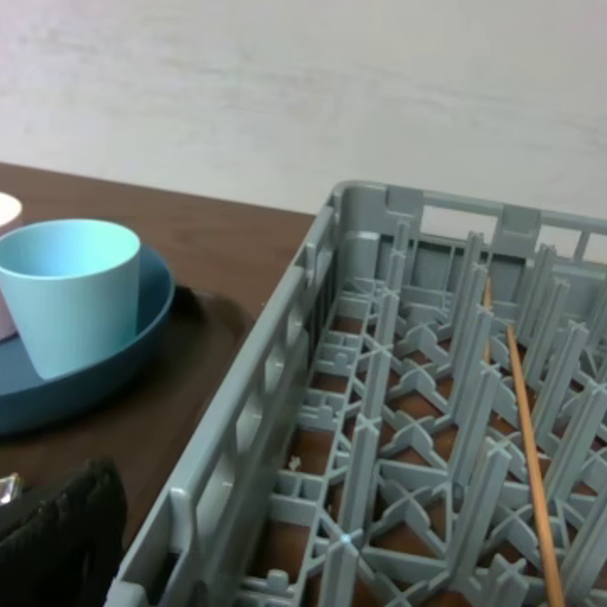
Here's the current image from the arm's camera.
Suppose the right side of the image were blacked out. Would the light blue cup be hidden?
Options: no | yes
no
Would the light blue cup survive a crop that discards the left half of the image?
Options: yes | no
no
